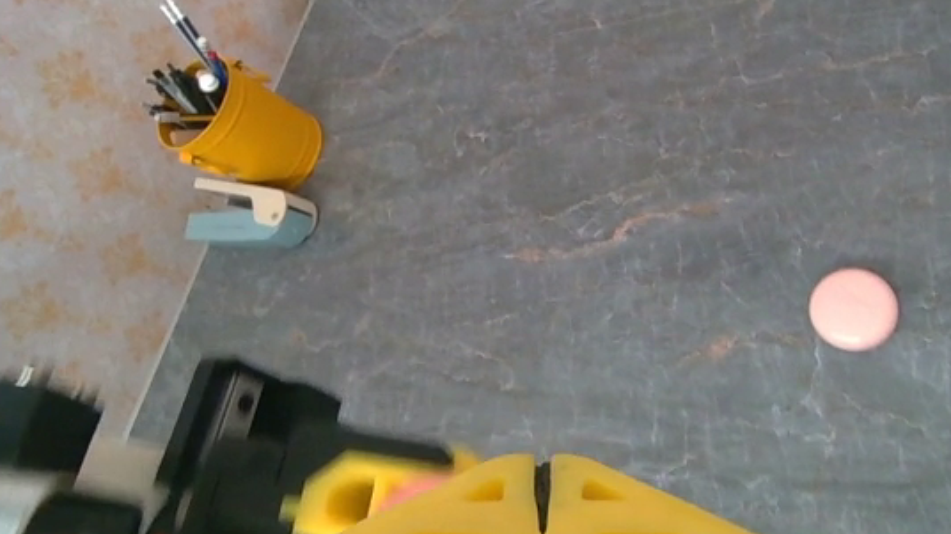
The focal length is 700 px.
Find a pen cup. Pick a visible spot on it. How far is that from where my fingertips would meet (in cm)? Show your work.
Where the fingertips would meet: pixel (551, 489), depth ~ 9.3 cm
Pen cup: pixel (259, 141), depth ~ 63.3 cm
Ahead = object depth - fingertip depth = 63.3 - 9.3 = 54.0 cm
Right of the fingertips ~ -26.5 cm
Down from the fingertips ~ -11.5 cm
Total distance = sqrt(ahead**2 + right**2 + down**2) = sqrt(54.0**2 + (-26.5)**2 + (-11.5)**2) = 61.2 cm
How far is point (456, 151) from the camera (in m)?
0.61
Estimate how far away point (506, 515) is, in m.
0.07
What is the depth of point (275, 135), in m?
0.65
